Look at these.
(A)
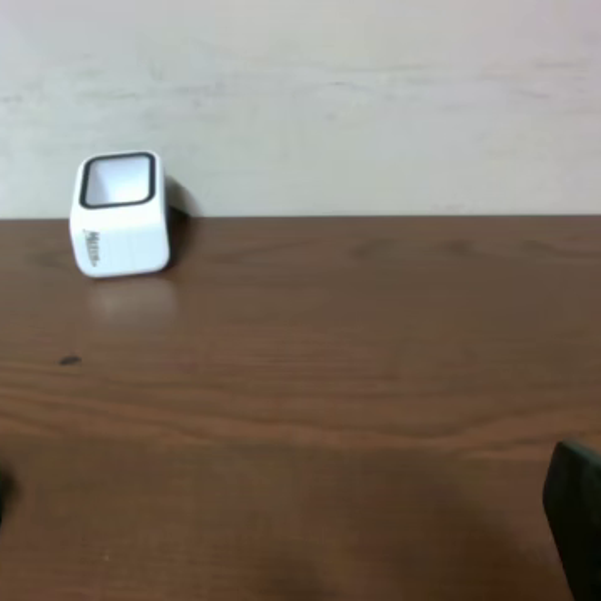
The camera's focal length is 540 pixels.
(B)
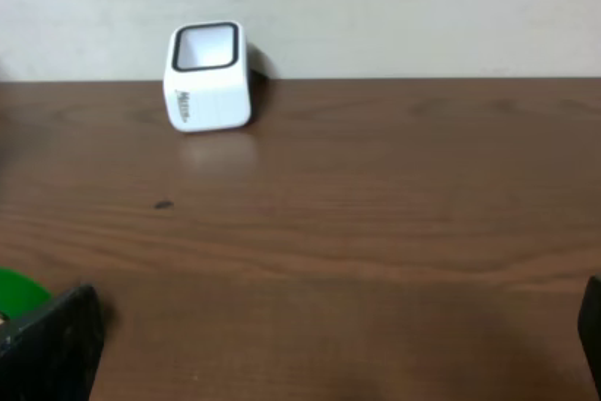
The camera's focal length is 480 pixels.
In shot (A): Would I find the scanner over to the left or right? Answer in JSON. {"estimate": "left"}
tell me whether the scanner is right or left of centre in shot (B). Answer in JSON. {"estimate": "left"}
